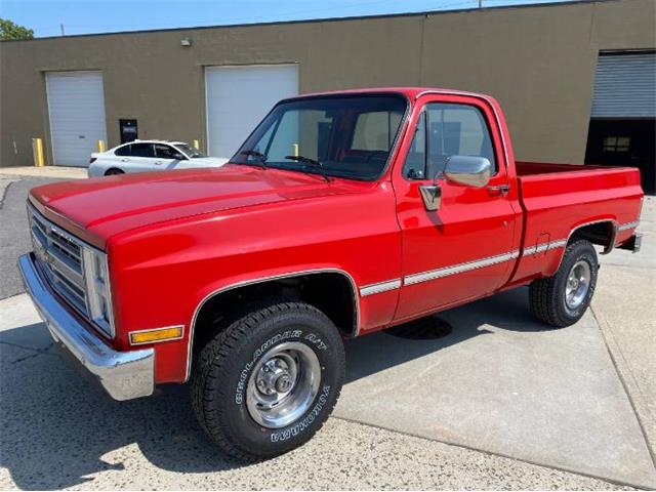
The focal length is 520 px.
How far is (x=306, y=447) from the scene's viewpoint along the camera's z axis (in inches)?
116

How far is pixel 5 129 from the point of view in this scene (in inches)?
955

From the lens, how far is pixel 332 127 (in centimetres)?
377

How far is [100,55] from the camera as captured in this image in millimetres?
21594

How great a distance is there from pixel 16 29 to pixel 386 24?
56332mm

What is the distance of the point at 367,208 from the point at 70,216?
1578 millimetres

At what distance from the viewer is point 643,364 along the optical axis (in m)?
4.09

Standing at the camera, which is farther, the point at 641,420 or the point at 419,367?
the point at 419,367

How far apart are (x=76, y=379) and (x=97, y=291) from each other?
5.13ft

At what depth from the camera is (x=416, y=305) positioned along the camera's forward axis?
11.1ft

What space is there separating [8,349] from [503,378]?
3.81 metres

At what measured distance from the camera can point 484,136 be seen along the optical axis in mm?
3947

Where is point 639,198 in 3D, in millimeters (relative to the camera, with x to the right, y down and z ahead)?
(3121, -478, 5227)

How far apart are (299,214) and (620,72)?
641 inches

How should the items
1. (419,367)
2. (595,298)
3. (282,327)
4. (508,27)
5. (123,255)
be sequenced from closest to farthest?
(123,255) < (282,327) < (419,367) < (595,298) < (508,27)

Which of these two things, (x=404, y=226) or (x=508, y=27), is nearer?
(x=404, y=226)

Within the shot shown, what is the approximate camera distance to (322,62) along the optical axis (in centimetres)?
1834

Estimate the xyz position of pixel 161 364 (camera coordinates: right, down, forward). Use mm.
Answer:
(-773, 549, 2418)

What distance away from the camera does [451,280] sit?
352 cm

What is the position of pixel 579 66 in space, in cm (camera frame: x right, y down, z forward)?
(746, -533, 1544)

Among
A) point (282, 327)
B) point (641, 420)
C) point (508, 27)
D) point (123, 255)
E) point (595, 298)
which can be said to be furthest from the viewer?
point (508, 27)

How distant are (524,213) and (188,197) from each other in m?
2.51
